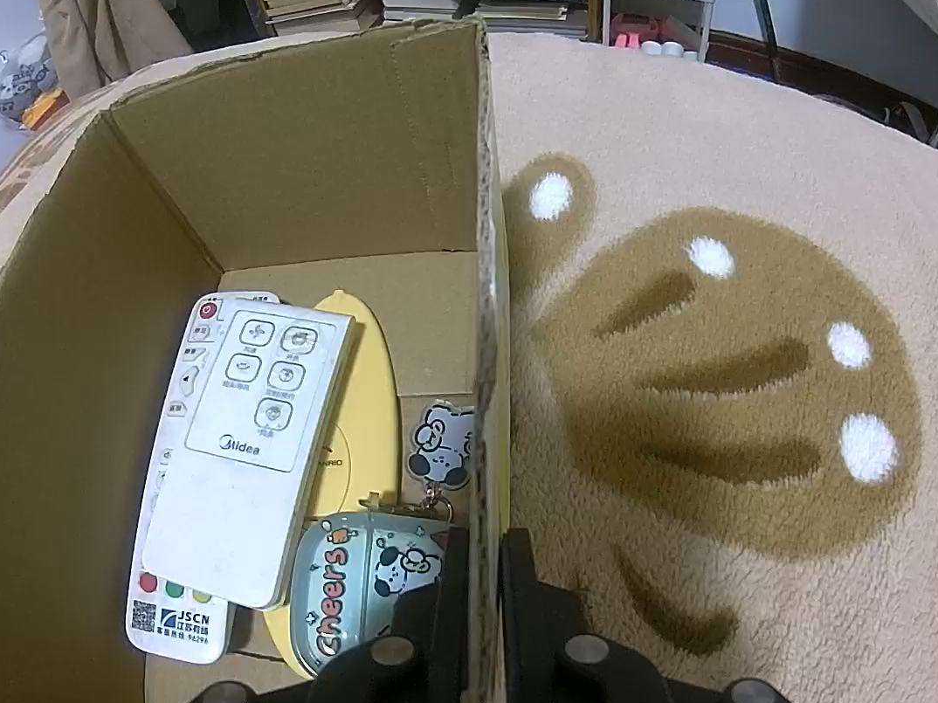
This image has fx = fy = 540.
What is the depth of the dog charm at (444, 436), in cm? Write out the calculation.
Actual size ≈ 3.0 cm
Endpoints: (434, 485), (452, 406)
Size in pixels = √((452 − 434)² + (485 − 406)²) = 81 px
Distance from the camera = focal length × actual size ÷ size in pixels = 540 × 3.0 ÷ 81 = 20.0 cm
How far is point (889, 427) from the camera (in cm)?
17.3
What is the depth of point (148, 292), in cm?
18.1
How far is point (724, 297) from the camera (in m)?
0.207
